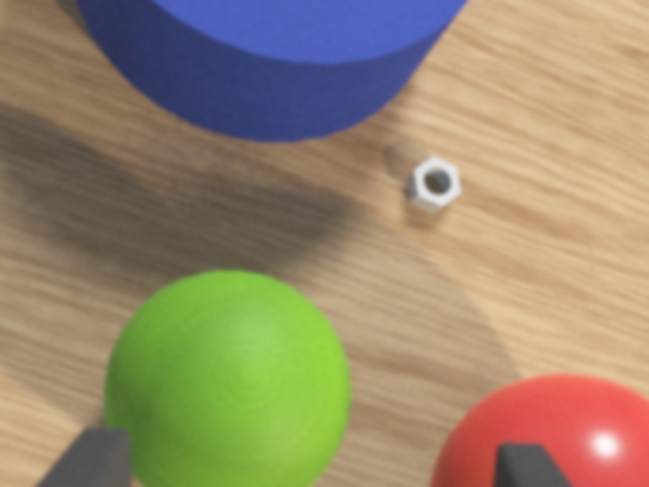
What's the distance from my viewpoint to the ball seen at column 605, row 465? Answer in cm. I'd estimate 18.2 cm.
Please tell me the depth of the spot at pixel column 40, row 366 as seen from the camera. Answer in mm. It's roughly 221 mm from the lens.
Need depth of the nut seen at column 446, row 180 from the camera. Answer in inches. 10.3 in from the camera.
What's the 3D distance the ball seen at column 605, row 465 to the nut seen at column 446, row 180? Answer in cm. It's about 10.4 cm.
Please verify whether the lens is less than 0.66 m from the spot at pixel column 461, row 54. yes
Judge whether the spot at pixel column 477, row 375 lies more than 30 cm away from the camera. no
